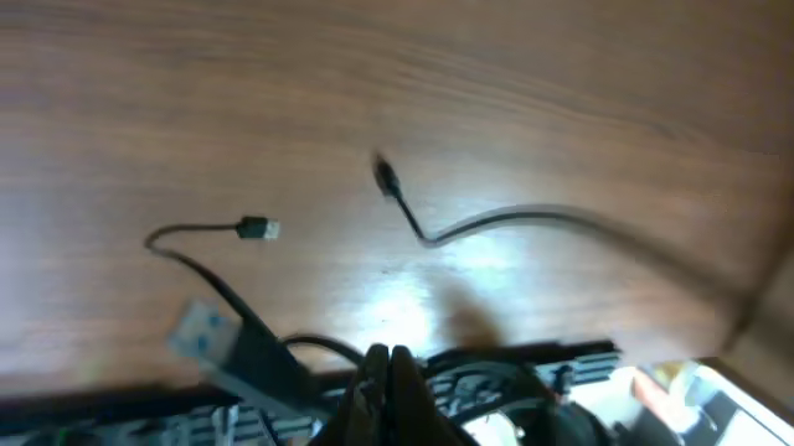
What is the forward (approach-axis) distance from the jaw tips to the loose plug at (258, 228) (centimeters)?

25.1 centimeters

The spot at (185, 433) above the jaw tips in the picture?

no

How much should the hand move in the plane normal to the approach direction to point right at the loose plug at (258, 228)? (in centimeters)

left 12.5 centimeters, down 9.1 centimeters

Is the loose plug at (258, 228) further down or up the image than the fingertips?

up

